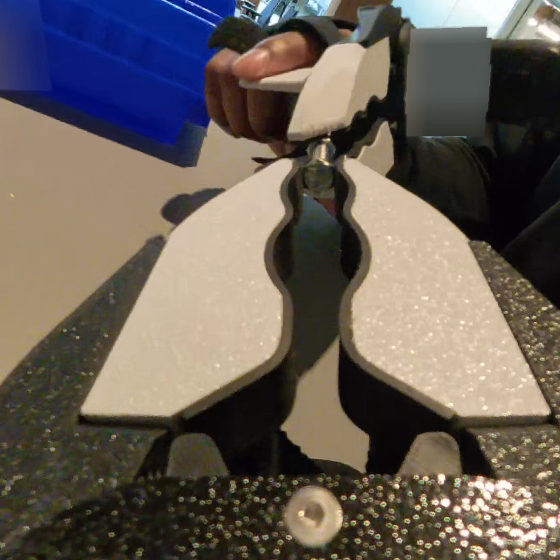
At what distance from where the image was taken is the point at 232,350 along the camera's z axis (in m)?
0.077

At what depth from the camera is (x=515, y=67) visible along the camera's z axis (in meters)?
0.213

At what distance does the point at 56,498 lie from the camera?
62 millimetres

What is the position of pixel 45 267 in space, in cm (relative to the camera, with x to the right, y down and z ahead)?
(-10.6, -1.0, 22.2)

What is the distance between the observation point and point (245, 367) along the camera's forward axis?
0.074 meters

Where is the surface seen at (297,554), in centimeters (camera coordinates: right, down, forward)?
(0.2, 2.7, 5.3)

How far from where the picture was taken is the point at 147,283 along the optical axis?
89mm

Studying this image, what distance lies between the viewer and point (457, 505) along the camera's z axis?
55 millimetres

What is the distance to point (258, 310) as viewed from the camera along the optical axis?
8.3 cm

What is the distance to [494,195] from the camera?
0.415m

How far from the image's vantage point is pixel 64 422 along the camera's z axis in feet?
0.228
